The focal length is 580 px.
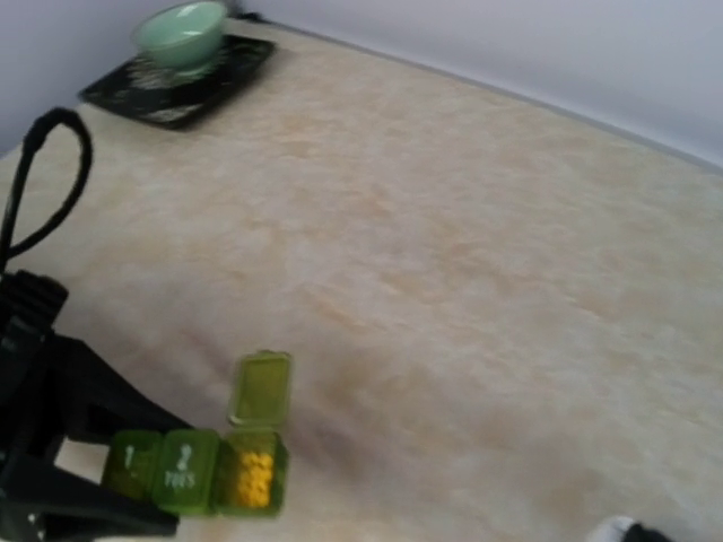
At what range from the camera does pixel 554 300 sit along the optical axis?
408 millimetres

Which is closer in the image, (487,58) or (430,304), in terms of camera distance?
(430,304)

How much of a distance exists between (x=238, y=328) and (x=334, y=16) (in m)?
0.492

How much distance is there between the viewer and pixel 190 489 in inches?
9.41

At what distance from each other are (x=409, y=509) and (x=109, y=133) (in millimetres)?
540

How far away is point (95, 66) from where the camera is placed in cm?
73.7

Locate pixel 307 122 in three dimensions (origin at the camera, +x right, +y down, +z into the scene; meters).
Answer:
(-0.051, -0.157, 0.596)

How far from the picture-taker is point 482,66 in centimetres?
62.9

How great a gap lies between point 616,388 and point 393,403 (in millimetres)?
147

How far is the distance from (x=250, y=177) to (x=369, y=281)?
0.594ft

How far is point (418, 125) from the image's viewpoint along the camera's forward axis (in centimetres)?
56.9

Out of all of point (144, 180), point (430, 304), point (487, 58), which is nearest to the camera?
point (430, 304)

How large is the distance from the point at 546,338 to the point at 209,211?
0.312m

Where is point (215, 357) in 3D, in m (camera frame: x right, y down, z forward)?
(-0.102, 0.062, 0.408)

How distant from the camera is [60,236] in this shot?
520 millimetres

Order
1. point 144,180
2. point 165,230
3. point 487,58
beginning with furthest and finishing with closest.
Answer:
point 487,58 > point 144,180 > point 165,230

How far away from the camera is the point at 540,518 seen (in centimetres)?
30.7

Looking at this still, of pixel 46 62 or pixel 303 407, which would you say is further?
pixel 46 62

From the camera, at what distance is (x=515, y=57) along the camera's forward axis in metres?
0.594

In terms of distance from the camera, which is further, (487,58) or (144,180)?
(487,58)

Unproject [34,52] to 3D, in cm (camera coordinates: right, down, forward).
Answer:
(-41.4, -28.2, 65.8)

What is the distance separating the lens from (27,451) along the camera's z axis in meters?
0.230

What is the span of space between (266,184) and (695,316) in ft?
1.251
